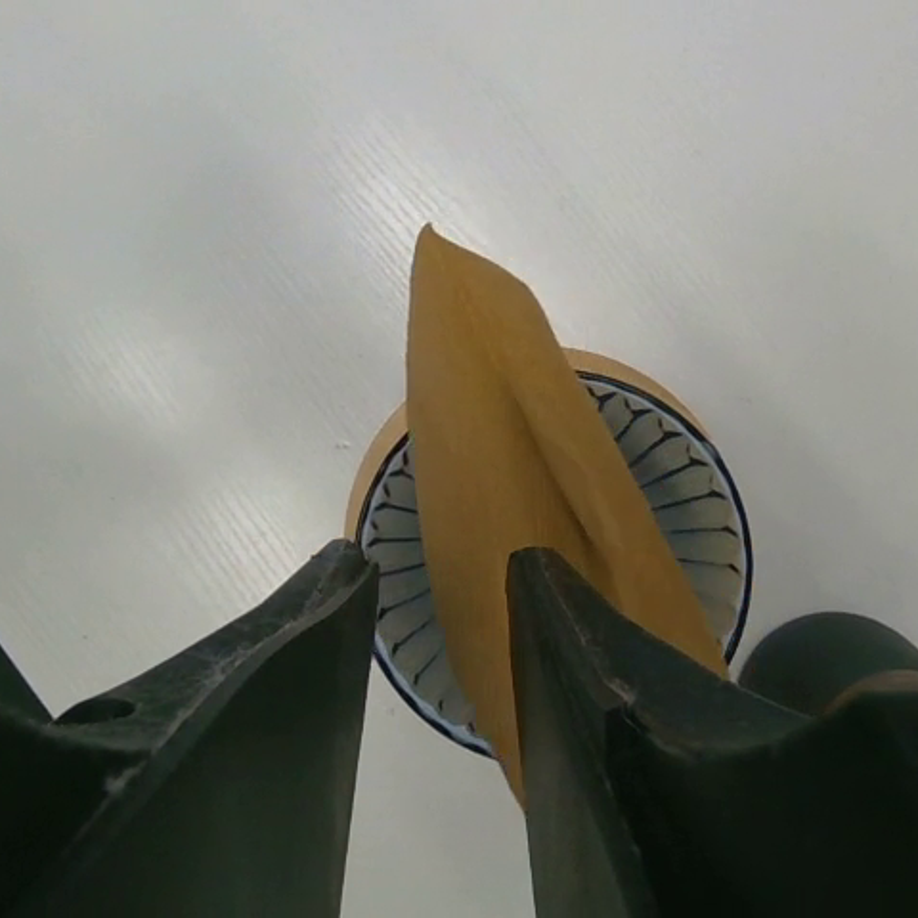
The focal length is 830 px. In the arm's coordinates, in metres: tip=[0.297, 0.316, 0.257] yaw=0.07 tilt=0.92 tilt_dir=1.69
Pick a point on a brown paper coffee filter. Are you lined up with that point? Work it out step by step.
Brown paper coffee filter: at (524, 482)
Spot straight below the gripper: (479, 516)
Error right in the picture ≈ 0.015 m
Error up in the picture ≈ 0.013 m
Picture right, in the arm's axes = (cos(yaw), sin(yaw)) = (cos(0.07), sin(0.07)) = (0.998, 0.070)
Picture up, in the arm's axes = (-sin(yaw), cos(yaw)) = (-0.070, 0.998)
Move = error right * picture right + error up * picture up = 0.015 * (0.998, 0.070) + 0.013 * (-0.070, 0.998) = (0.014, 0.014) m
Goal = tip + move = (0.297, 0.316) + (0.014, 0.014) = (0.311, 0.330) m
Length of the move = sqrt(0.014^2 + 0.014^2) = 0.01980 m
Lined up (within 0.02 m)? 0.01980 < 0.02, so yes
